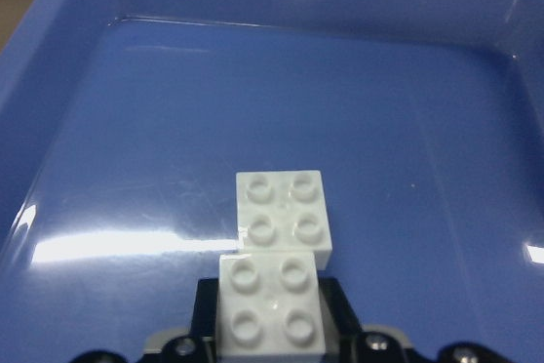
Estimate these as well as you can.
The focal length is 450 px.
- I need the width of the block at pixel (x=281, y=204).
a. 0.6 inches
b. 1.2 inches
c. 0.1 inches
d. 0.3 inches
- b.
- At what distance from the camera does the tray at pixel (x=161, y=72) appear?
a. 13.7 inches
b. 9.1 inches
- b.
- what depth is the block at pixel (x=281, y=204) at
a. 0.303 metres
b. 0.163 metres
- b.
